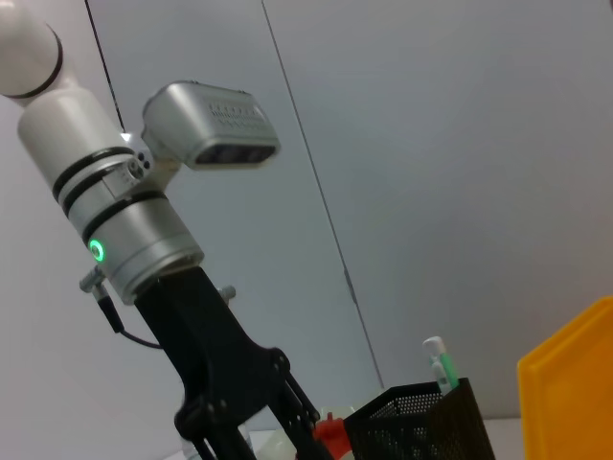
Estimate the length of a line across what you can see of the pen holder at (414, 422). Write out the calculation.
Physical size ≈ 9.8 cm
Edge pixels: (346, 419), (481, 419)
Size in pixels = 481 − 346 = 135 px
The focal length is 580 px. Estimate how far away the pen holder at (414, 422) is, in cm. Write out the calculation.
Distance from the camera = focal length × physical size / size in pixels = 580 × 9.8 / 135 = 42.1 cm
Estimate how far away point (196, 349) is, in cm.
35.2
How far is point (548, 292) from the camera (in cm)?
61.3
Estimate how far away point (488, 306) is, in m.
0.659
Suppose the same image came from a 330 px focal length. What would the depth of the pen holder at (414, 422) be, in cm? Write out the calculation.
Distance from the camera = focal length × physical size / size in pixels = 330 × 9.8 / 135 = 24.0 cm
